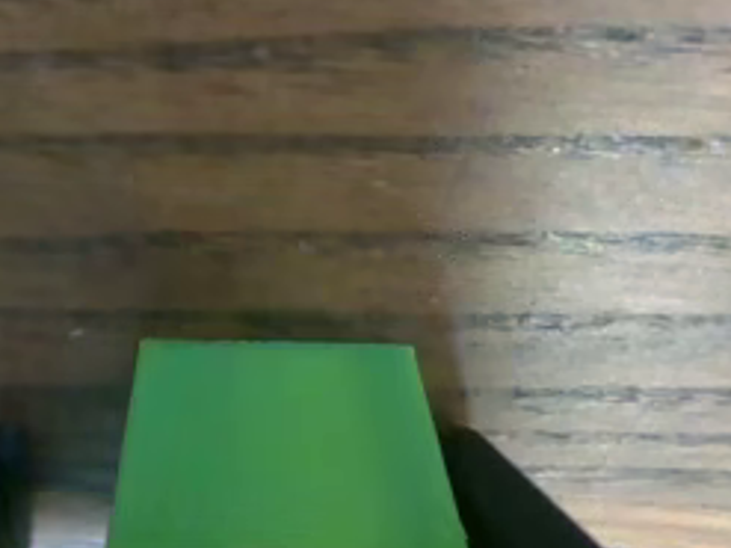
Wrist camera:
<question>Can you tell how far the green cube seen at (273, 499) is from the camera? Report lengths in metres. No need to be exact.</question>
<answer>Roughly 0.08 metres from the viewpoint.</answer>
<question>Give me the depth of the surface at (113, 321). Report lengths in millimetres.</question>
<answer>It's 91 millimetres away.</answer>
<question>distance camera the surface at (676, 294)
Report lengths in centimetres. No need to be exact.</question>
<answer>10 centimetres, roughly.</answer>
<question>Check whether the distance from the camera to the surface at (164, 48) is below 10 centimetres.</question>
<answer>yep</answer>
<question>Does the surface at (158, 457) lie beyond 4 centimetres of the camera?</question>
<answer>yep</answer>
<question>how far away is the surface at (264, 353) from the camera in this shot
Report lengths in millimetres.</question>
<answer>The depth is 91 millimetres.</answer>
